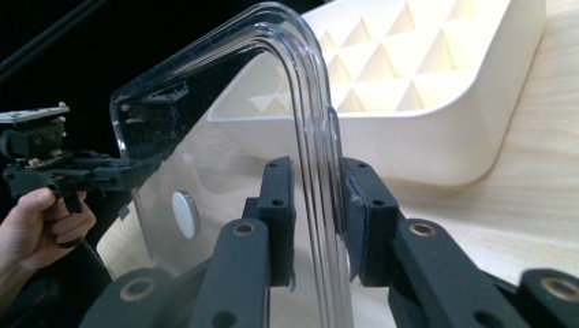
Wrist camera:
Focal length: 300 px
Could you work out the distance between the box at (x=422, y=137) and point (x=36, y=115)?
About 37.2 cm.
Point (x=366, y=55) vs point (x=515, y=153), which is nearer the lens?
Point (x=515, y=153).
Roughly how far is point (x=515, y=153) from point (x=478, y=205) in the actual scene?
About 4.3 cm.
Can you tell me which is farther away, point (x=36, y=115) or the box at (x=422, y=137)?
Point (x=36, y=115).
Please report the distance between the lens and point (x=187, y=63).
About 18.0 cm.
Tell me how far into the scene point (x=563, y=238) sits, measured from the camera.
About 14.7 cm.
Where along the depth axis is point (x=81, y=100), counting from the camera?
About 112.0 cm.
What's the depth of point (x=478, y=205) in this frame?
About 18.1 cm.
